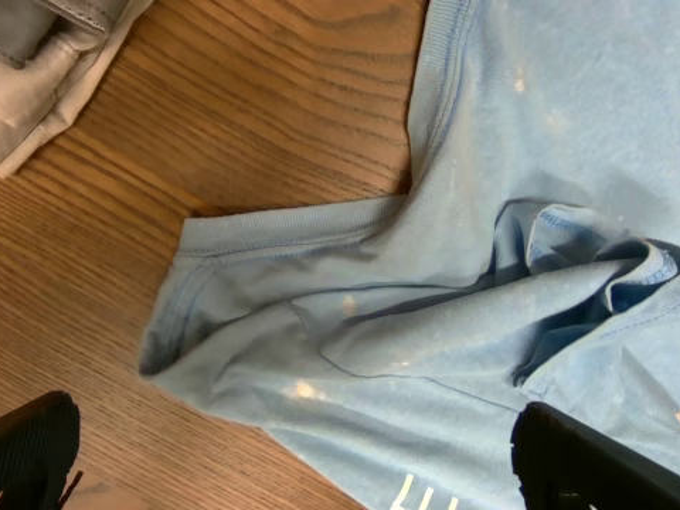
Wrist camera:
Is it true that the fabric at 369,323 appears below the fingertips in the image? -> No
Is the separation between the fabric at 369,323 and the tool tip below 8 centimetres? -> No
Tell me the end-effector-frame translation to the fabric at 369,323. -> 3.4 centimetres to the right / 5.4 centimetres down / 11.3 centimetres forward
